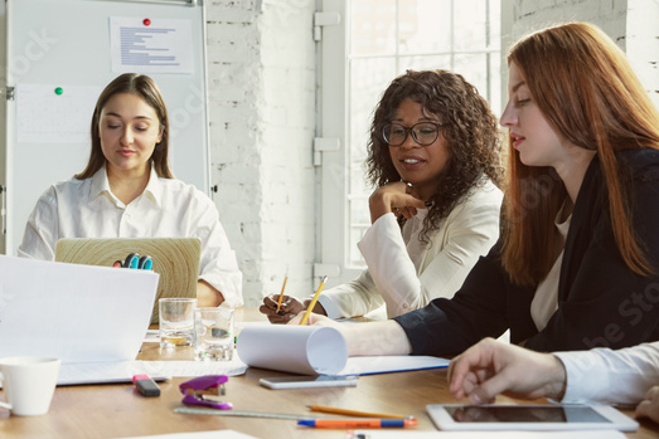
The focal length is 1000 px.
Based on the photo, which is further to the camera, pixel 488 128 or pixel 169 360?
pixel 488 128

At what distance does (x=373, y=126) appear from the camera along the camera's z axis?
296 centimetres

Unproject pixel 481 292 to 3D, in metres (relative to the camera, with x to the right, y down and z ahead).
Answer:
(0.29, 0.14, 1.96)

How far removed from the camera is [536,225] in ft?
6.42

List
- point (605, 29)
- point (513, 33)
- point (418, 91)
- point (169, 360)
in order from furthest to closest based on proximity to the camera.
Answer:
point (513, 33) → point (605, 29) → point (418, 91) → point (169, 360)

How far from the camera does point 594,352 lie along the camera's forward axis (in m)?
1.41

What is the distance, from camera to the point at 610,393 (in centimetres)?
139

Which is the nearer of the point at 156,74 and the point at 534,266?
the point at 534,266

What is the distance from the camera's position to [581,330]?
1.64 meters

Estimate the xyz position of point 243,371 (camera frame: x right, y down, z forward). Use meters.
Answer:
(-0.14, 0.24, 1.63)

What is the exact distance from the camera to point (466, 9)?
4.41 metres

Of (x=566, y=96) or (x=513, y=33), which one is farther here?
(x=513, y=33)

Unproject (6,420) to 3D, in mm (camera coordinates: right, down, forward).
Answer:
(-403, 252, 1251)

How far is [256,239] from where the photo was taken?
4430 mm

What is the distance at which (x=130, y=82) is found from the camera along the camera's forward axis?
3.13 metres

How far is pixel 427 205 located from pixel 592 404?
59.0 inches

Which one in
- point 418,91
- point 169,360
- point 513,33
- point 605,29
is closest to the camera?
point 169,360

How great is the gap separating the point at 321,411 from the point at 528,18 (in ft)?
9.50

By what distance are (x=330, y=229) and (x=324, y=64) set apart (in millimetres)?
775

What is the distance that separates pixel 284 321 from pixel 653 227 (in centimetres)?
89

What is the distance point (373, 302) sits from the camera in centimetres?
291

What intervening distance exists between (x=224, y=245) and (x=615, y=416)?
1.98m

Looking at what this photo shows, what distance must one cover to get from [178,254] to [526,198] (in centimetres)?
74
